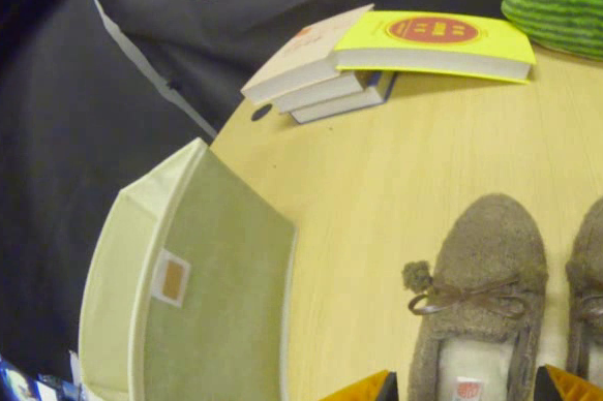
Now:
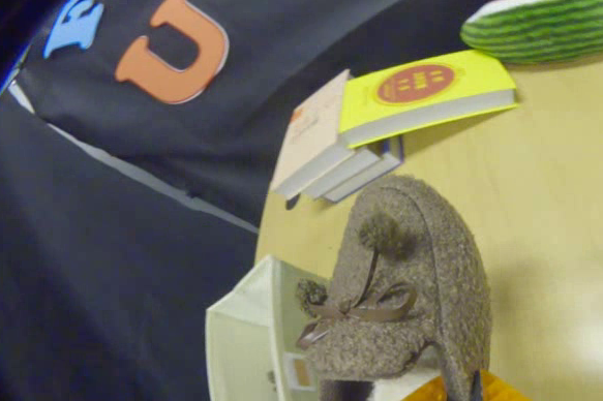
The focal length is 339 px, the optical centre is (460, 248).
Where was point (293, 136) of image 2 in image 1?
[288, 49]
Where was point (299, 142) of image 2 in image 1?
[291, 54]
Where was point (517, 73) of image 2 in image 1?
[541, 54]
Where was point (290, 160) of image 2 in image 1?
[273, 67]
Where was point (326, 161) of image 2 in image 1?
[307, 75]
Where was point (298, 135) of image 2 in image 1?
[294, 48]
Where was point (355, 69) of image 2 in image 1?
[380, 5]
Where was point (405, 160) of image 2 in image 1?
[389, 101]
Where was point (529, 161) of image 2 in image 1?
[516, 137]
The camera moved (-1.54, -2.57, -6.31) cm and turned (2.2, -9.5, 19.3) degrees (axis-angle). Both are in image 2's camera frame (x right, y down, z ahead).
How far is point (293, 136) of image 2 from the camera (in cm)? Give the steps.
In image 1: (288, 49)
Lens distortion: too large to triangulate
Depth ~ 57.1 cm
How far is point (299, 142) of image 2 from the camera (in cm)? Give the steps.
In image 1: (291, 54)
Lens distortion: too large to triangulate
Depth ~ 53.8 cm
